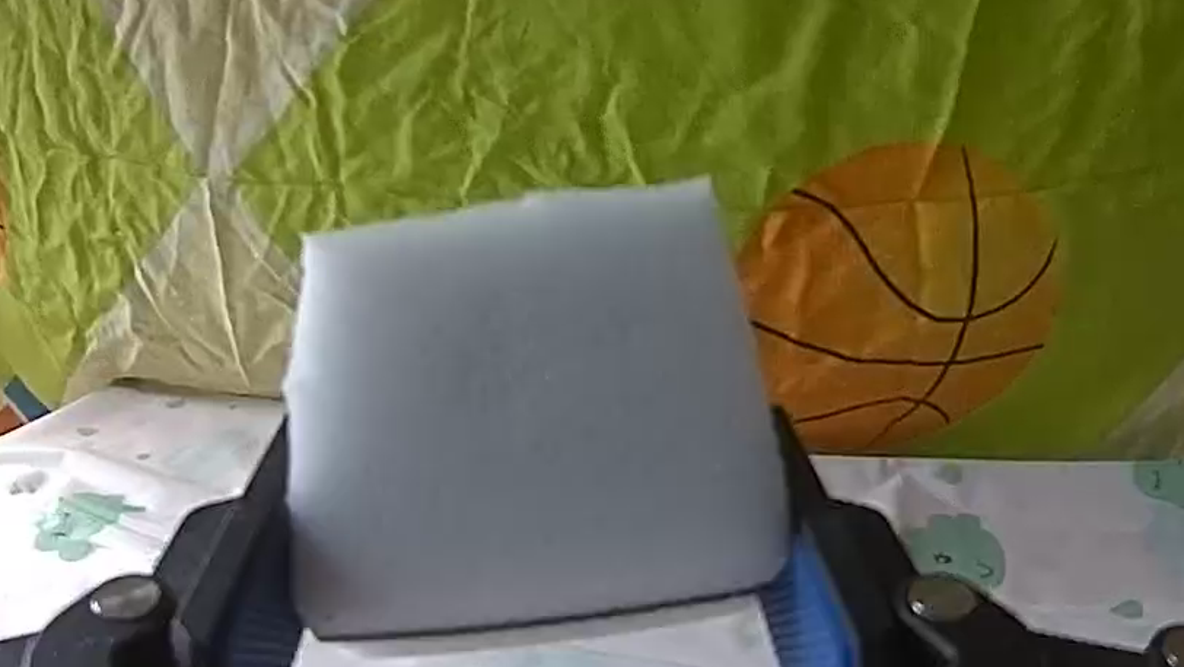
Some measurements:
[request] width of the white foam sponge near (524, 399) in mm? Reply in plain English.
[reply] I'd say 56 millimetres.
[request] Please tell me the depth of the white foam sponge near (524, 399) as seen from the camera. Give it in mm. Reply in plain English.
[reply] About 102 millimetres from the camera.
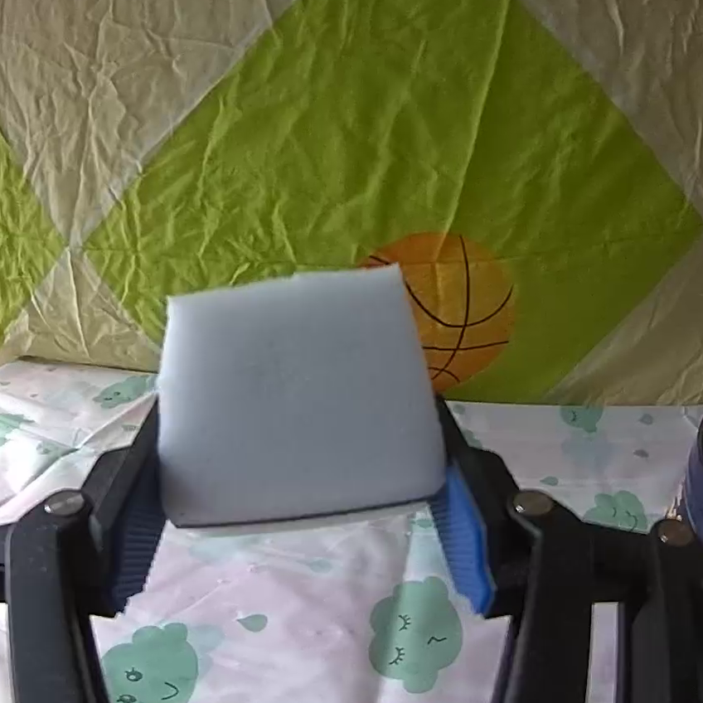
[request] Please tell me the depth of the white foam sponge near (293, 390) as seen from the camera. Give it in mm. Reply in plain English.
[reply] About 102 millimetres from the camera.
